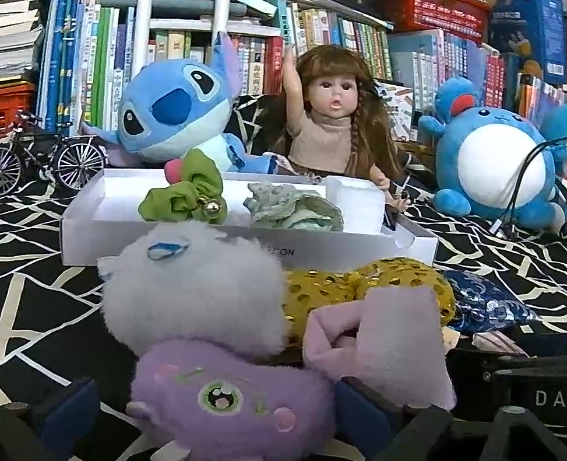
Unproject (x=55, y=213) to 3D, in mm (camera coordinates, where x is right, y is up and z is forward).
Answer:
(-229, 21, 399)

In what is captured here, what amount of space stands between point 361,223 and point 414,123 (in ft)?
1.43

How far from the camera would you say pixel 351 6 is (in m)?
0.71

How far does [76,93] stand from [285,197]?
0.36m

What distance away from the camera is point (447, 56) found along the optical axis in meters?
0.74

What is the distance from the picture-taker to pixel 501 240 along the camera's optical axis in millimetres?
522

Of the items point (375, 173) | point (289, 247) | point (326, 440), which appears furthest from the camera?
point (375, 173)

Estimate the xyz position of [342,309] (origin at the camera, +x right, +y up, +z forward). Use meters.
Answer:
(0.025, -0.032, 0.175)

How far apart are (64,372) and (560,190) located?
783 millimetres

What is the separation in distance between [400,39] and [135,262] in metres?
0.79

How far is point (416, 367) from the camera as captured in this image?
149 millimetres

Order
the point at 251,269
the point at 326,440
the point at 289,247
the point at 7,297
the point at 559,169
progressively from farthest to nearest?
1. the point at 559,169
2. the point at 289,247
3. the point at 7,297
4. the point at 251,269
5. the point at 326,440

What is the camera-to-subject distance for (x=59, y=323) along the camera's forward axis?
211mm

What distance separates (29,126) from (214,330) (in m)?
0.48

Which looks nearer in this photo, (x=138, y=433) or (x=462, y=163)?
(x=138, y=433)

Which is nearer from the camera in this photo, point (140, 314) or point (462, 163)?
point (140, 314)

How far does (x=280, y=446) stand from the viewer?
0.428 ft

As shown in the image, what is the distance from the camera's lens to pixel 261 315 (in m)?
0.16

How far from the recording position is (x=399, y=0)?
75.5 centimetres

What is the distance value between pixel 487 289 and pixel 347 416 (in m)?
0.19

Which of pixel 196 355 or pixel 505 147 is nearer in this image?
pixel 196 355

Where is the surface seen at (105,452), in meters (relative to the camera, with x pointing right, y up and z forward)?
(-0.064, -0.082, 0.136)

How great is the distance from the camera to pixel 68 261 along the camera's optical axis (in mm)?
280
